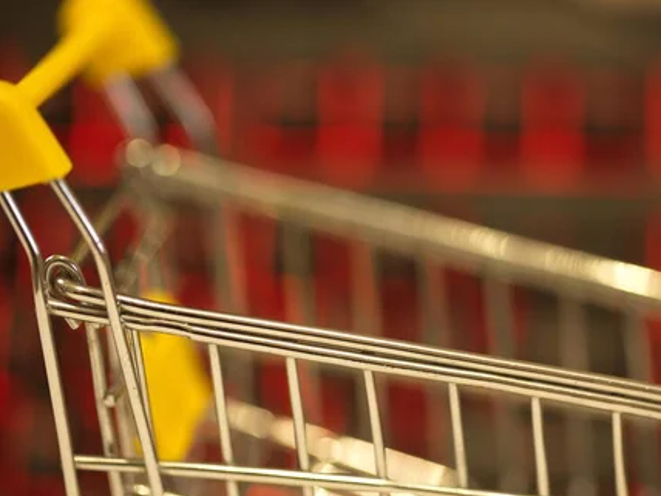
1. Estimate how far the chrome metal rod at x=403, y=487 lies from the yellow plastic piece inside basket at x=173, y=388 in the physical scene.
6.1cm
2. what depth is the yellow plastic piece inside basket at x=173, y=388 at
28.6cm
